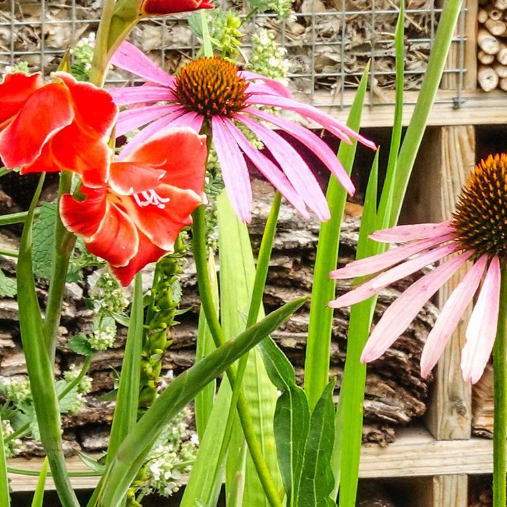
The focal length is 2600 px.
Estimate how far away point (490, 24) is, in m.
1.942
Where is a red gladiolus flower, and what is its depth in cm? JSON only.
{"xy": [140, 202], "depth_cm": 74.4}
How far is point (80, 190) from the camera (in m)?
0.739
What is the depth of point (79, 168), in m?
0.732
